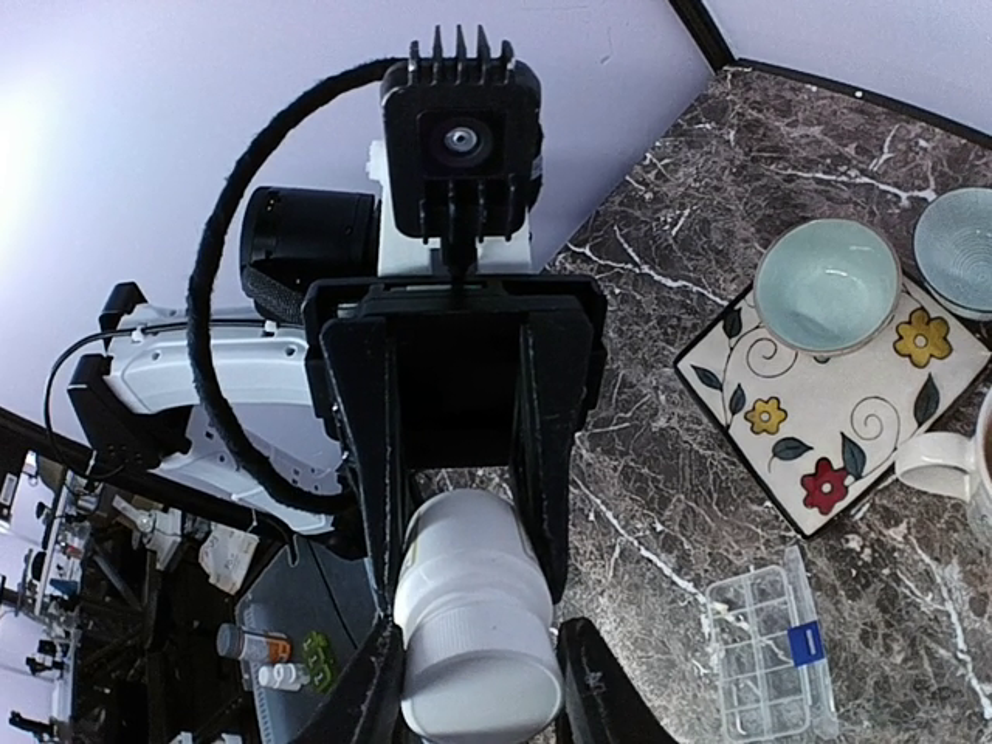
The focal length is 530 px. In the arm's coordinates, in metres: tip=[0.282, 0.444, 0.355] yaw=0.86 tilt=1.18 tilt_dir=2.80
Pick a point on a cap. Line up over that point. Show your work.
Cap: at (479, 620)
Where the gripper would land: (793, 643)
Error right in the image ≈ 0.010 m, after correcting for the viewing angle (in raw pixels, the point is left of the landing spot)
Error up in the image ≈ 0.002 m
Image right, in the arm's axes = (cos(yaw), sin(yaw)) = (cos(0.86), sin(0.86)) = (0.652, 0.758)
Image up, in the arm's axes = (-sin(yaw), cos(yaw)) = (-0.758, 0.652)
Move = error right * image right + error up * image up = 0.010 * (0.652, 0.758) + 0.002 * (-0.758, 0.652) = (0.005, 0.009) m
Target = tip + move = (0.282, 0.444) + (0.005, 0.009) = (0.287, 0.453) m
Distance to move = sqrt(0.005^2 + 0.009^2) = 0.010 m
Lined up to begin with (within 0.02 m)? 0.010 < 0.02, so yes
